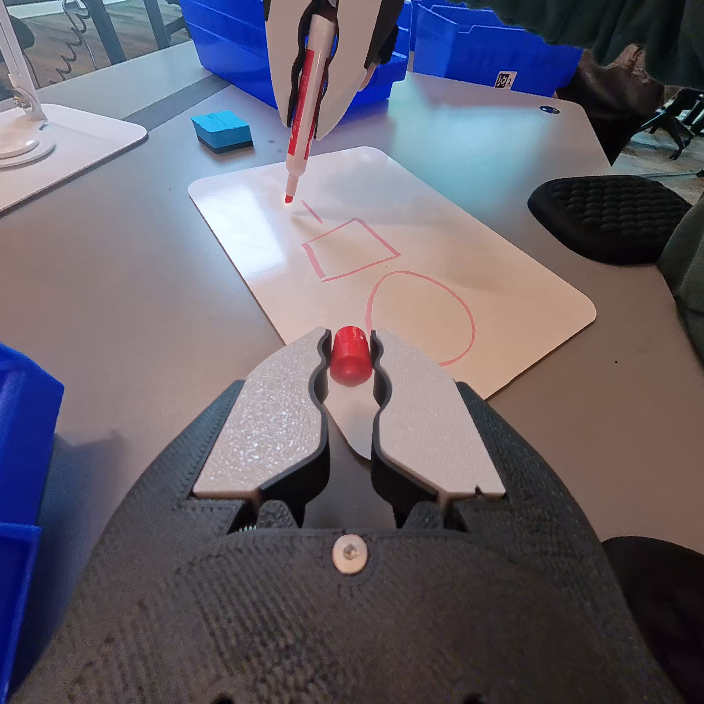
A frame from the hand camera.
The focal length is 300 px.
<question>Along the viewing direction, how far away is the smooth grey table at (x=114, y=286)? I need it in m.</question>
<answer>0.210</answer>
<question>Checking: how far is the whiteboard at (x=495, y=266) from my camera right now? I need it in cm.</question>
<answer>25.5</answer>
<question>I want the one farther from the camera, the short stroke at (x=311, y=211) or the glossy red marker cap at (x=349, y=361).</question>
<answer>short stroke</answer>
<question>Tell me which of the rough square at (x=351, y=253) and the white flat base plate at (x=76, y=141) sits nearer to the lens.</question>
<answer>rough square</answer>
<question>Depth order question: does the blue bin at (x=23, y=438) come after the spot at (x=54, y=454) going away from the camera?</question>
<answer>No.</answer>
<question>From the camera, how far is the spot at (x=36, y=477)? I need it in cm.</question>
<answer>11.7</answer>
